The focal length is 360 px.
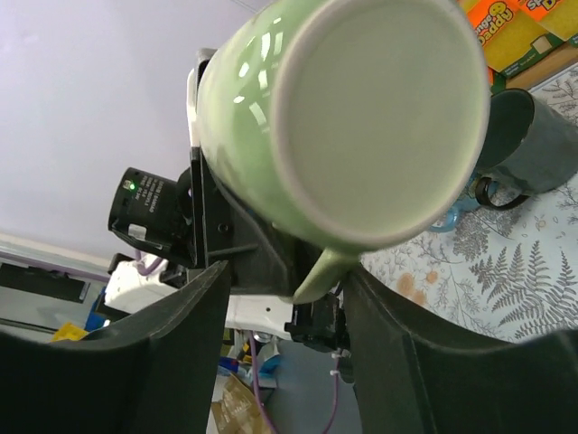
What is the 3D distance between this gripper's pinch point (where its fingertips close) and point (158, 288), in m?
0.307

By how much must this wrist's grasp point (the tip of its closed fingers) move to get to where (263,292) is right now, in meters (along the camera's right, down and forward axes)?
(-0.011, 0.015, 0.022)

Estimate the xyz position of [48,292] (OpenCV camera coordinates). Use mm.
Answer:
(-610, 181, 889)

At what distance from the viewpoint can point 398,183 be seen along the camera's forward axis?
0.334 feet

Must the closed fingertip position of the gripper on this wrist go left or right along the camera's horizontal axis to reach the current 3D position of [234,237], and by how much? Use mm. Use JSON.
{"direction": "left", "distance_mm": 31}

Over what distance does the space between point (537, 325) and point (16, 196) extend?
0.898 meters

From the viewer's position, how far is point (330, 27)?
0.081 metres

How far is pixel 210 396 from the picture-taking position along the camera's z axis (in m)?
0.115

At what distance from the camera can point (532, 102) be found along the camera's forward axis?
1.096 ft

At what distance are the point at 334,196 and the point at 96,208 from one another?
0.777 meters

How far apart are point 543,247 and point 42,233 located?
89.6 centimetres

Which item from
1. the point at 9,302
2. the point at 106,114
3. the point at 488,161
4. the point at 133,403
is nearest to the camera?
the point at 133,403

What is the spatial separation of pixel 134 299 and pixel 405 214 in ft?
1.464

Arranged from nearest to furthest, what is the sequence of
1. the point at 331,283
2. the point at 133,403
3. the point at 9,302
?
the point at 133,403, the point at 331,283, the point at 9,302

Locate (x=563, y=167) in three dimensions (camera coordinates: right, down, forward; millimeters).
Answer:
(277, -54, 355)

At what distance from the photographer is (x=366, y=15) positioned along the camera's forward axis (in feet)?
0.271

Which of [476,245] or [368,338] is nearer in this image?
[368,338]

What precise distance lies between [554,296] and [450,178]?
0.332m

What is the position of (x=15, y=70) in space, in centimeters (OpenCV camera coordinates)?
(-47.5, -26.2, 61.0)

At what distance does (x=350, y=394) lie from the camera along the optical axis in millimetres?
584

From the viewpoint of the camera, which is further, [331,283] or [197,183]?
[197,183]

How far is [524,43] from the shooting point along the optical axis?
415 mm

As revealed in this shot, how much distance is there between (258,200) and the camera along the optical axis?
4.31 inches

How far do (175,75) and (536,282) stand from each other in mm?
633

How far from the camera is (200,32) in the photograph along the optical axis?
2.002 feet

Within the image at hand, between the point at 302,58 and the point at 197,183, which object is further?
the point at 197,183

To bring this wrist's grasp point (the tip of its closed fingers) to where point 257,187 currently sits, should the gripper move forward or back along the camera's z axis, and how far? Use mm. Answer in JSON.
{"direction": "back", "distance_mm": 44}
